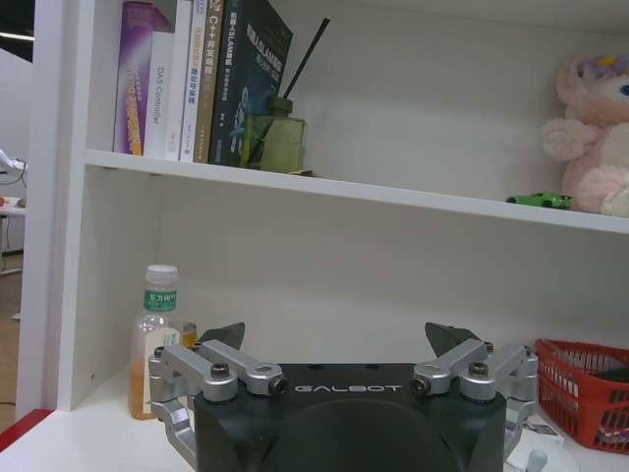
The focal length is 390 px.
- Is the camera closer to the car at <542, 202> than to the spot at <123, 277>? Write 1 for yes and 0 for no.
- 1
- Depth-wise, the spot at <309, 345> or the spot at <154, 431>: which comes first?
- the spot at <154, 431>
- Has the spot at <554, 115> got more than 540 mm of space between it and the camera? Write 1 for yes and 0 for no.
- 1
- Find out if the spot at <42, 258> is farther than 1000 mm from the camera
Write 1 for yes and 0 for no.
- 0
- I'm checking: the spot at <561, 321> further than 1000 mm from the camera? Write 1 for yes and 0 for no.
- 0
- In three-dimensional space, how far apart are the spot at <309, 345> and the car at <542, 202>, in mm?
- 465 mm
